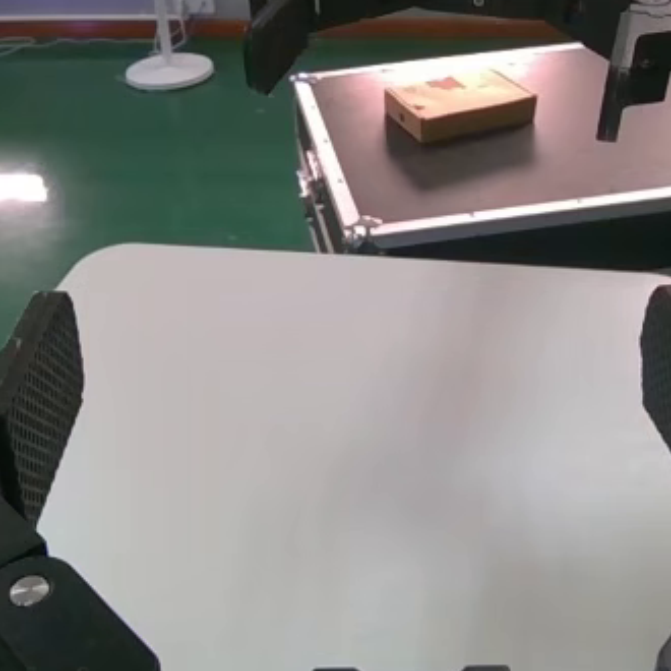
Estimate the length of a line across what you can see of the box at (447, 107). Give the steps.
True size ≈ 28.2 cm
Endpoints: (390, 117), (534, 93)
Apparent size = √((534 - 390)² + (117 - 93)²) = 146 px
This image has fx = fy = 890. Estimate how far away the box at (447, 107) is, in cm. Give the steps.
Distance = focal length × true size / apparent size = 890 × 28.2 / 146 = 171.9 cm
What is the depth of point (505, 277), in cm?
79.6
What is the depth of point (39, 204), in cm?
274.1
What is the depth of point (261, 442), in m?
0.643
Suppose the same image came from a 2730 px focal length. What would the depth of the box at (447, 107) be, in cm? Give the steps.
Distance = focal length × true size / apparent size = 2730 × 28.2 / 146 = 527.3 cm
